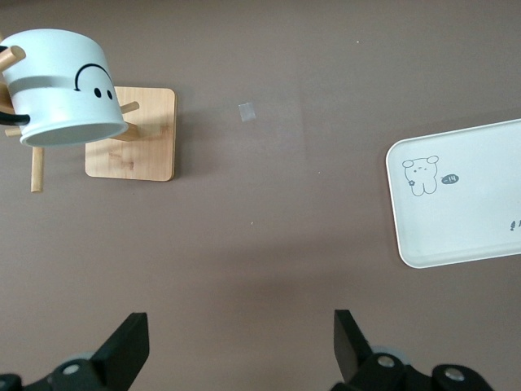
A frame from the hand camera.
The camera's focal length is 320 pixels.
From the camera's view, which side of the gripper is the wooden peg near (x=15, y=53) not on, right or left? Right.
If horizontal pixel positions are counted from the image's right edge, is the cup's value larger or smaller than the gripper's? Larger.
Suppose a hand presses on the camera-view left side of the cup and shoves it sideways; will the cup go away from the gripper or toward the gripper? Toward the gripper.
